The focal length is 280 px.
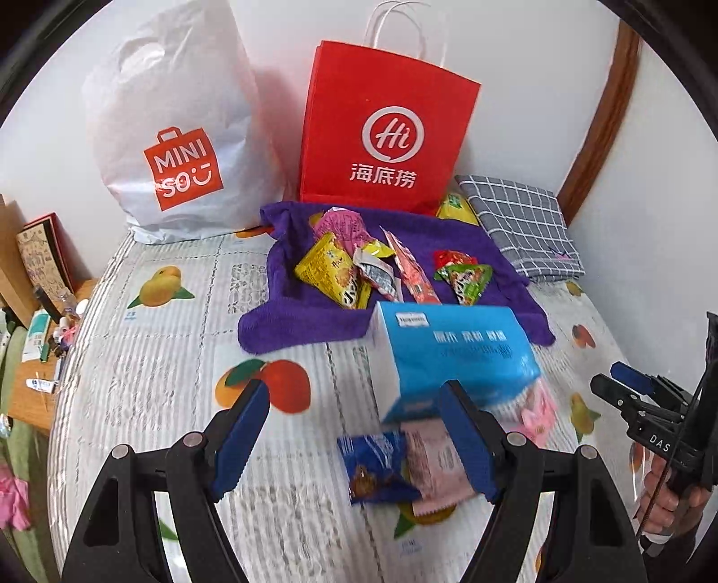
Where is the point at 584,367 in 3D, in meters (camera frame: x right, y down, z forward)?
(0.352, 0.084, 0.304)

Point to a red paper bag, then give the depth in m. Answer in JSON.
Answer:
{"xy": [385, 130], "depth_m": 0.300}

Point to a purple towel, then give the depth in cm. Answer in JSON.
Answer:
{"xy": [287, 314], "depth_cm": 23.1}

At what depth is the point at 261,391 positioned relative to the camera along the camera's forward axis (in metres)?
0.104

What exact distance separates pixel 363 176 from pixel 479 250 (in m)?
0.219

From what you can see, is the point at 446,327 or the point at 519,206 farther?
the point at 519,206

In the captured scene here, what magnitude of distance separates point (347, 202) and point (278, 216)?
104 mm

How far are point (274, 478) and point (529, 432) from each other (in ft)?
0.779

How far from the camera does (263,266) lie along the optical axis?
31.2 centimetres

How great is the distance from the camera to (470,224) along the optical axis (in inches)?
16.72

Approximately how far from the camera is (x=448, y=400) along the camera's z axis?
3.93 inches

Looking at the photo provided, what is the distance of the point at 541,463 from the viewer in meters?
0.056

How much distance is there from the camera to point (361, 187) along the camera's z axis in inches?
14.38

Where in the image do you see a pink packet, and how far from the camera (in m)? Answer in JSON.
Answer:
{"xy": [435, 470], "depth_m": 0.178}

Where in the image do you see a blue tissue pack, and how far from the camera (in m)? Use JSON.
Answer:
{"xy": [453, 358], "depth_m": 0.201}

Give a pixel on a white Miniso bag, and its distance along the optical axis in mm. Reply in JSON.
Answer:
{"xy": [175, 134], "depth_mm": 206}

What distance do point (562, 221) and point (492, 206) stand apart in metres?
0.284

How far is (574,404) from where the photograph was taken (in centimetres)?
25.6

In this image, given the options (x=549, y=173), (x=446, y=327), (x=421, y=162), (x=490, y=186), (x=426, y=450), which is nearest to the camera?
(x=426, y=450)

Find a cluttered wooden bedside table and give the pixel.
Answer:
(25,403)

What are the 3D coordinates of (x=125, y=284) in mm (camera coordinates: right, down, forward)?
(-281, -34, 252)

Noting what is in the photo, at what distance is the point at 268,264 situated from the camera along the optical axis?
0.263 meters

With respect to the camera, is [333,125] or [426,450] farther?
[333,125]
